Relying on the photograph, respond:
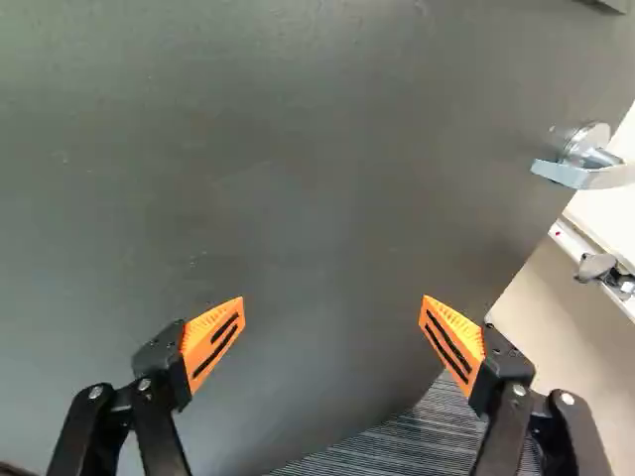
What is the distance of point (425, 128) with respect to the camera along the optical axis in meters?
0.232

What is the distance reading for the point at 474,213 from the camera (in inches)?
13.37

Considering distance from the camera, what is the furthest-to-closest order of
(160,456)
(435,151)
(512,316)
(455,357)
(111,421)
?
(512,316), (435,151), (455,357), (111,421), (160,456)

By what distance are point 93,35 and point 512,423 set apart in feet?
0.913

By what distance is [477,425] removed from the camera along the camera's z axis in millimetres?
931

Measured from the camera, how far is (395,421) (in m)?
0.920

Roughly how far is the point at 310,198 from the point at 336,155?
0.158 feet

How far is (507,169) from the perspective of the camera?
1.007ft

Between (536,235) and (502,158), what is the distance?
0.251 metres

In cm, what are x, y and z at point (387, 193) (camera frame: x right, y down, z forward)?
(6.9, -6.1, 26.4)

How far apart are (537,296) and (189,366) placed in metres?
1.371

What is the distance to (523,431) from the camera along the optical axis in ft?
0.277

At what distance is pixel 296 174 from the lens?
216 mm

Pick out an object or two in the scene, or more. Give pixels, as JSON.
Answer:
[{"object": "black windowed door", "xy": [298, 178]}]

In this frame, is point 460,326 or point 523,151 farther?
point 523,151

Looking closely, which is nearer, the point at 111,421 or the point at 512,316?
the point at 111,421

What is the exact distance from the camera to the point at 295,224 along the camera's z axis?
0.248 metres

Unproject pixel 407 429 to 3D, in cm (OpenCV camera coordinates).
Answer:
(31.5, 70.7, 90.4)
